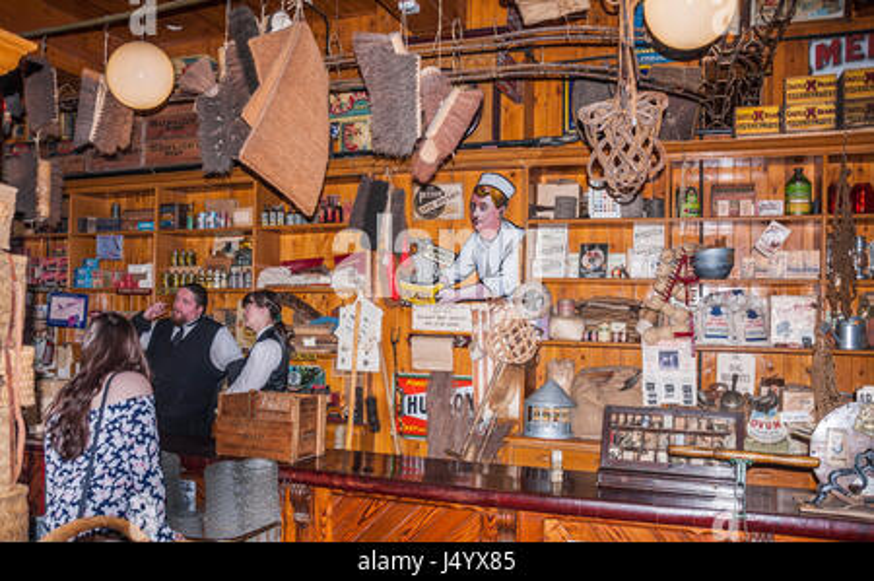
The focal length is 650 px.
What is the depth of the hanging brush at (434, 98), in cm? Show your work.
Edges: (425, 67), (425, 130)
Physical size across the line of sight ≈ 27.0 cm
Size in pixels = 130 - 67 = 63 px
Depth = focal length * physical size / size in pixels = 650 * 27.0 / 63 = 278.6 cm
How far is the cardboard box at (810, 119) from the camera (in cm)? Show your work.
Edges: (783, 119), (836, 116)
Physical size across the line of sight ≈ 32.0 cm
Size in pixels = sqrt((836 - 783)^2 + (119 - 116)^2) = 53 px
Depth = focal length * physical size / size in pixels = 650 * 32.0 / 53 = 392.5 cm
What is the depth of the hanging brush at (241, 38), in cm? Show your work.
Edges: (249, 7), (249, 92)
Physical size across the line of sight ≈ 30.8 cm
Size in pixels = 92 - 7 = 85 px
Depth = focal length * physical size / size in pixels = 650 * 30.8 / 85 = 235.5 cm
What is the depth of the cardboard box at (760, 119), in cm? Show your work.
Edges: (734, 121), (781, 120)
Physical size across the line of sight ≈ 28.8 cm
Size in pixels = sqrt((781 - 734)^2 + (121 - 120)^2) = 47 px
Depth = focal length * physical size / size in pixels = 650 * 28.8 / 47 = 398.3 cm
